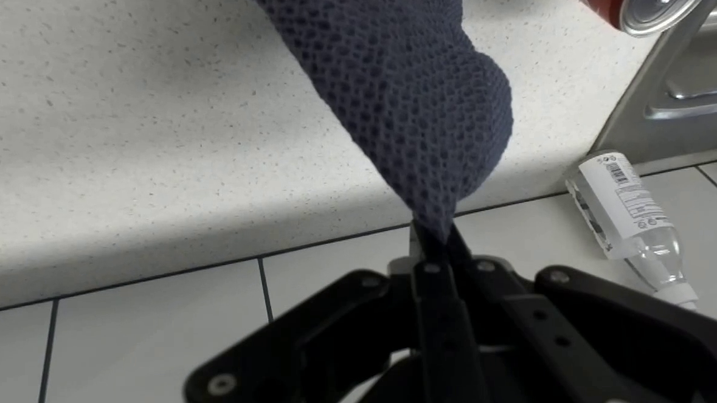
[INFO] shallower of the point at 71,177 and the point at 569,74: The point at 71,177
[INFO] depth reading for the point at 692,179: 60.9 cm
[INFO] distance camera to the point at 299,231: 47.6 cm
[INFO] range to the point at 544,188: 55.3 cm
[INFO] the point at 713,149 z distance from camera: 60.7 cm
